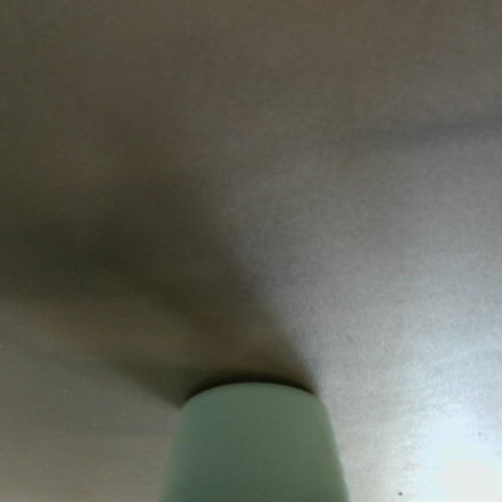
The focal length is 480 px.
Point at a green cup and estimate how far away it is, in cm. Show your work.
Location: (253, 441)
Edge pixels: (175, 442), (335, 442)
Span in pixels = 335 - 175 = 160 px
Physical span ≈ 5.4 cm
Depth = focal length * physical span / span in pixels = 480 * 5.4 / 160 = 16.2 cm
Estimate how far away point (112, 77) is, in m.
0.08
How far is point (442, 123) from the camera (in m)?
0.09
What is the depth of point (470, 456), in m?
0.23
